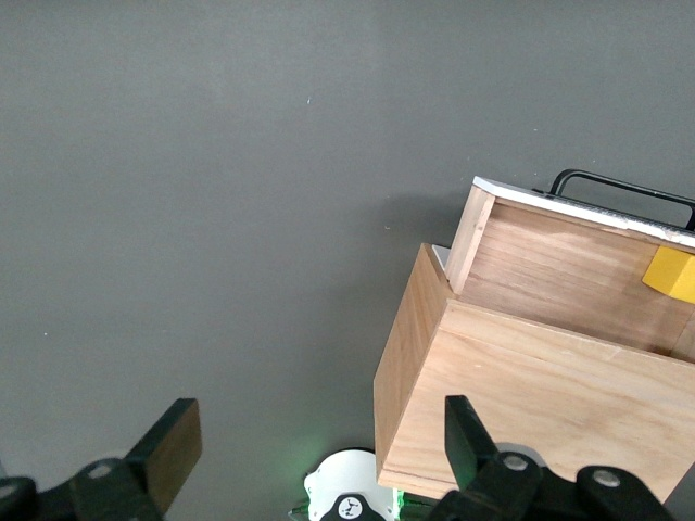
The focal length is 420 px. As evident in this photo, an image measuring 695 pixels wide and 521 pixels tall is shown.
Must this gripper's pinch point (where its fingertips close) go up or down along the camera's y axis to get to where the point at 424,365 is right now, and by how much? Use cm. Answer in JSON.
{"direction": "down", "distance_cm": 4.5}

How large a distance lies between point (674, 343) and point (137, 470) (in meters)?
0.617

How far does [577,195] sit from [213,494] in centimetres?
83.5

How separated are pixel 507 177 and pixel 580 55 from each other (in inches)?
6.70

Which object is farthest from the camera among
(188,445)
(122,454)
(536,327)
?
(122,454)

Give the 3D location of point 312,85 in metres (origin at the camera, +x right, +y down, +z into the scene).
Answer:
(-0.051, -0.238, 0.553)

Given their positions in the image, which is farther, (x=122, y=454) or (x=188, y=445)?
(x=122, y=454)

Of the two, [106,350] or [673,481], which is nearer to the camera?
[673,481]

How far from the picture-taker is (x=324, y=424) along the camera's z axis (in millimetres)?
747

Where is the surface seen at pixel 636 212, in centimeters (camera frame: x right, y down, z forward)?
(40.8, -7.6, 59.5)

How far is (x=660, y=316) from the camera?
0.511 m

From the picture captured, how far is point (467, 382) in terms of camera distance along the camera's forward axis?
1.494ft

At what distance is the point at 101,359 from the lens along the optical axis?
28.23 inches

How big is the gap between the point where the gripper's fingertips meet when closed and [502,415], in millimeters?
369

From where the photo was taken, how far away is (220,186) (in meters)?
0.605

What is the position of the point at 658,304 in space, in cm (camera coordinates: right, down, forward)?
(37.4, 4.8, 50.6)

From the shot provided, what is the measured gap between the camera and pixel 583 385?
45.1 cm

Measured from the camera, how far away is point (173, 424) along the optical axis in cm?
12.9

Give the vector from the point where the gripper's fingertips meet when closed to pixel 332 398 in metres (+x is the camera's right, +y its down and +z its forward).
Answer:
(-0.021, 0.169, 0.563)

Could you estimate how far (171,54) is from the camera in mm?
547

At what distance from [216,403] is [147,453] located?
67.8cm

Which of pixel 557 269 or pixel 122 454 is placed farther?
pixel 122 454

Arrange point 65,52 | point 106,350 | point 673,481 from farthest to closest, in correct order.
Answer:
point 106,350 → point 65,52 → point 673,481

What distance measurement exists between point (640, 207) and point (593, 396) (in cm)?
30.2

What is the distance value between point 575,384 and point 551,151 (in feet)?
1.019

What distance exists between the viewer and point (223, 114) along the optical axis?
571 mm

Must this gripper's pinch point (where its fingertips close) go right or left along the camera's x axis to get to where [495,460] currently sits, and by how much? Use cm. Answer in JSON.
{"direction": "right", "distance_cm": 4.8}
